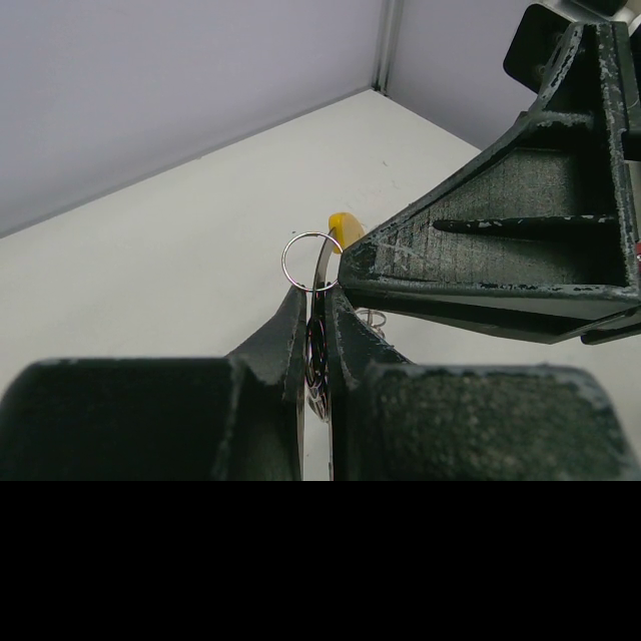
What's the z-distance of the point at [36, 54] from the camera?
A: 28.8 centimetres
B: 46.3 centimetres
B
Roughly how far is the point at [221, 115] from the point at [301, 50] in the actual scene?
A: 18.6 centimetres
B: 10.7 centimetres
A
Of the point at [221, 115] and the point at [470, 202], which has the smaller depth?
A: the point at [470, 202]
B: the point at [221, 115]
A
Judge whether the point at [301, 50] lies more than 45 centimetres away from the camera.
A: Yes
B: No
A
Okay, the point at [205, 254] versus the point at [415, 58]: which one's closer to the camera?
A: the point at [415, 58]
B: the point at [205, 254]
B
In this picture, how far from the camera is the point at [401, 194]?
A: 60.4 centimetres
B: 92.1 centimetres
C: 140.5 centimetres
A
